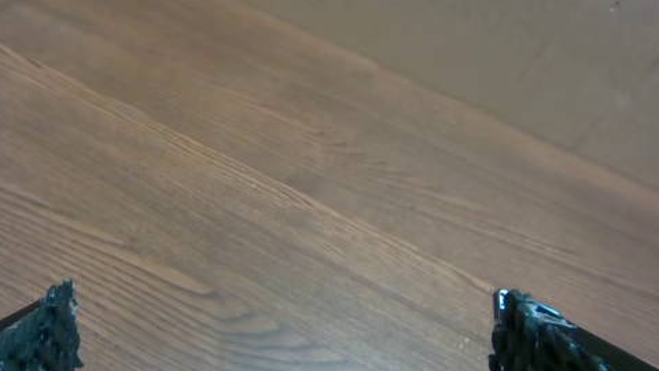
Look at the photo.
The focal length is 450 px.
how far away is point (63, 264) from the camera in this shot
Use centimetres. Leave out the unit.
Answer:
37.3
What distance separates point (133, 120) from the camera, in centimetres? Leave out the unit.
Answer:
51.2
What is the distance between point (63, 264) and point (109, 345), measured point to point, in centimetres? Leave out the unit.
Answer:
8.6
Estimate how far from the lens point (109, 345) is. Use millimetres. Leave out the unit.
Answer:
344
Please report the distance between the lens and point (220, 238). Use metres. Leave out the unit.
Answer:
0.444
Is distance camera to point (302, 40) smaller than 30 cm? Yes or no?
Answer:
no
